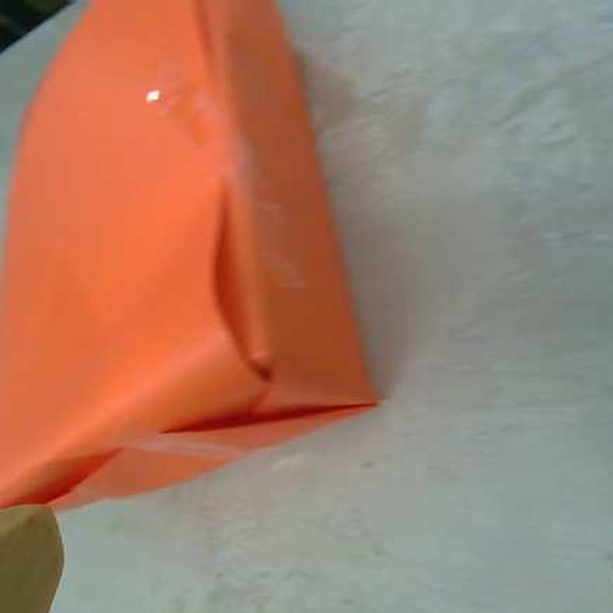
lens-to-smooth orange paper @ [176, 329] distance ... 17 cm
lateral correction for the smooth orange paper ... 5 cm to the left
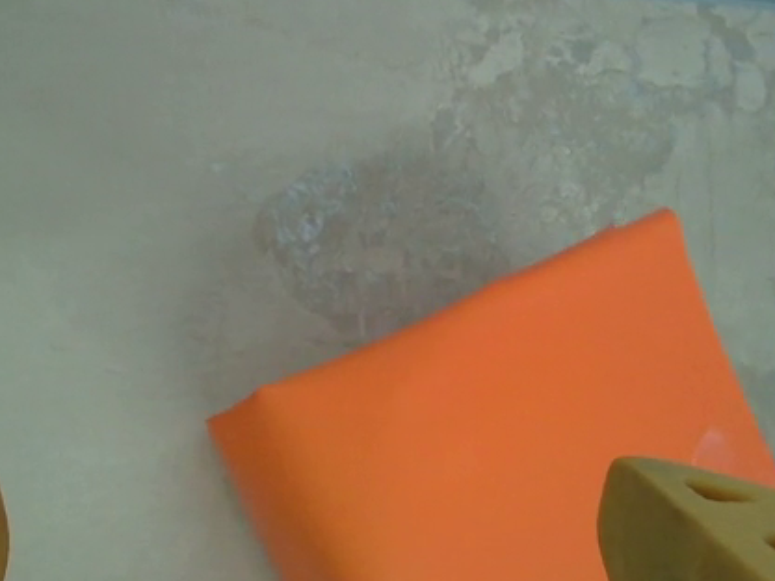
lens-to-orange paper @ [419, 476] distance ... 19 cm
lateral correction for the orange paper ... 3 cm to the right
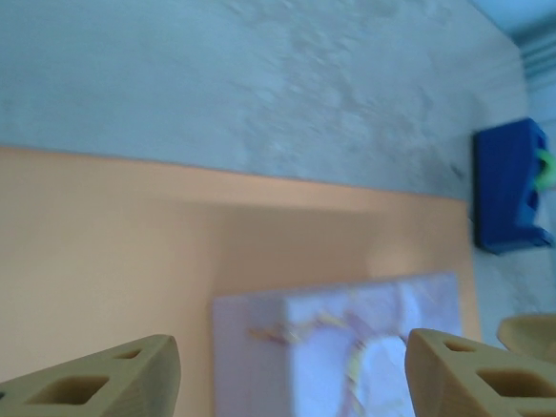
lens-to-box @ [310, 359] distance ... 16 cm
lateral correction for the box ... 1 cm to the right
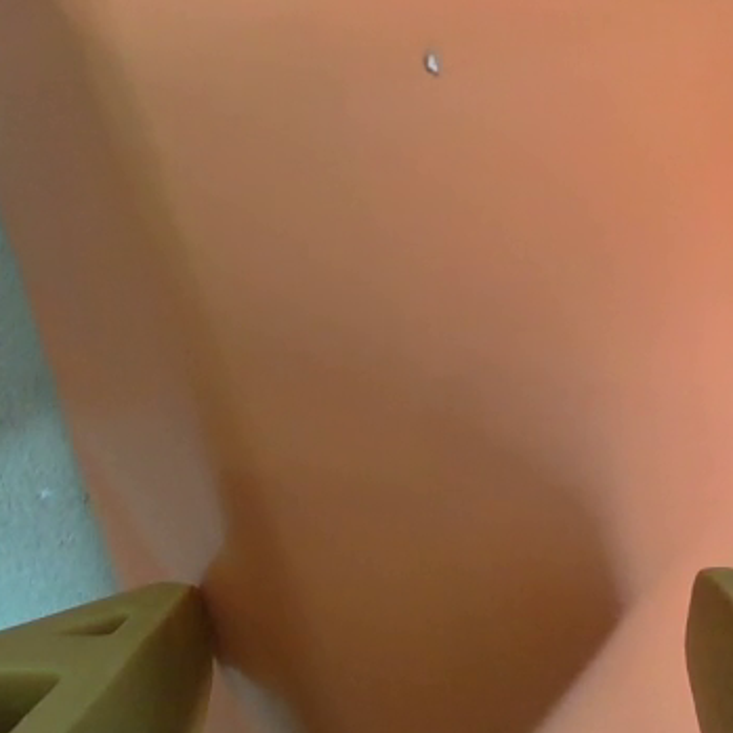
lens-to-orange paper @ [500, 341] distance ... 10 cm
